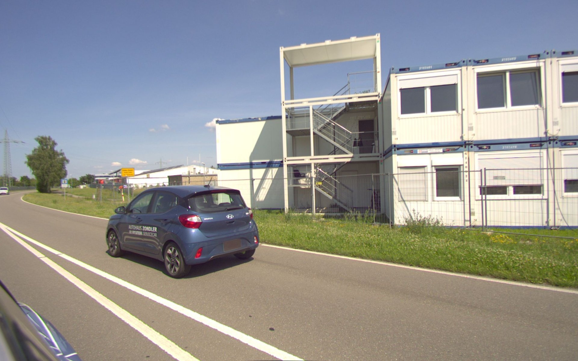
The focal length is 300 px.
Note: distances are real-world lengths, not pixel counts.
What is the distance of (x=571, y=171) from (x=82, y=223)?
1783 centimetres

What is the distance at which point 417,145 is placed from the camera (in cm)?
1047

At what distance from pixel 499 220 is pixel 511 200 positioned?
75cm

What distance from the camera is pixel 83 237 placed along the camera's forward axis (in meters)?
8.91

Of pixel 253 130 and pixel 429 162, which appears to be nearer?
pixel 429 162

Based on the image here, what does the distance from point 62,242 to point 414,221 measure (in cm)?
973

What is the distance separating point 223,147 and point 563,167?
1569 cm

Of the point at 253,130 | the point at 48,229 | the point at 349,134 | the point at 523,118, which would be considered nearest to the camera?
the point at 523,118

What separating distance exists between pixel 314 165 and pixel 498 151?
9.10 metres

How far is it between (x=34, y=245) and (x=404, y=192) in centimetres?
1116

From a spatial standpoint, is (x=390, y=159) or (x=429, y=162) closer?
(x=429, y=162)

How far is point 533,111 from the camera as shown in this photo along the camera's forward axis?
9.68 metres

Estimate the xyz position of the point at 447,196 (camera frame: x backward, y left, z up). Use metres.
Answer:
(-10.31, -5.59, -0.57)

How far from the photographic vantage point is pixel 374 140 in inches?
649

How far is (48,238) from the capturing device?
28.8 feet

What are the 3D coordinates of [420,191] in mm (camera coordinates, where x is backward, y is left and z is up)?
(-10472, -4744, -412)

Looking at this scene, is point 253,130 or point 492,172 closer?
point 492,172

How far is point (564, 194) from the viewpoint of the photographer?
9.52 meters

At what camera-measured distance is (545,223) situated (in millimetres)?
9635

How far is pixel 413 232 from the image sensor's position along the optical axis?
25.2 feet

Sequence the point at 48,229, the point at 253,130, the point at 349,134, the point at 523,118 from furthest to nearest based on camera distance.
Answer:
the point at 253,130 > the point at 349,134 > the point at 48,229 > the point at 523,118

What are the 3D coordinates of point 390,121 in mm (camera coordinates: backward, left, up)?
(-11008, -3892, 2069)

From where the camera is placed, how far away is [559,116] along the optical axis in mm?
9500
